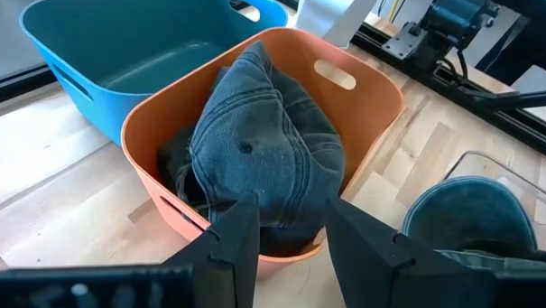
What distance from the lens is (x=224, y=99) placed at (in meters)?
0.231

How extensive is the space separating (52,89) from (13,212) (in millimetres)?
182

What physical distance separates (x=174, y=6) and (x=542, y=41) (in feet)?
3.172

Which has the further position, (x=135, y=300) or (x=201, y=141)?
(x=201, y=141)

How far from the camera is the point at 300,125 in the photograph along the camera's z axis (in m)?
0.310

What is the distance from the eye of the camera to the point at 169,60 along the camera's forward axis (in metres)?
0.475

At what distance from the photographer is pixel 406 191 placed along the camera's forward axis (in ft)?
1.422

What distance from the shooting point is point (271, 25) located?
1.411ft

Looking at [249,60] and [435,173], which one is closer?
[249,60]

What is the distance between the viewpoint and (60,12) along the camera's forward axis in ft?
1.071

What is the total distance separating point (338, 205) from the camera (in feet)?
0.312

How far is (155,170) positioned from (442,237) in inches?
11.14

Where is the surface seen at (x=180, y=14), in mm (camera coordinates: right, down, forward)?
(-145, -220, 457)

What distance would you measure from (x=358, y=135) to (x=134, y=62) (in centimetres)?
35.0

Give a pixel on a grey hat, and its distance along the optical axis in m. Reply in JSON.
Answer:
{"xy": [267, 144], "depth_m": 0.212}

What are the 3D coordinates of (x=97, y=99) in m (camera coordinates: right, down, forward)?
(-0.170, -0.052, 0.279)

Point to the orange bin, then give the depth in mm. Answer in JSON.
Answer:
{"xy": [375, 91], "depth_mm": 372}

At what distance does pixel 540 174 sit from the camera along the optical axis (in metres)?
0.527

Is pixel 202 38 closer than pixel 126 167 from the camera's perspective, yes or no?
No
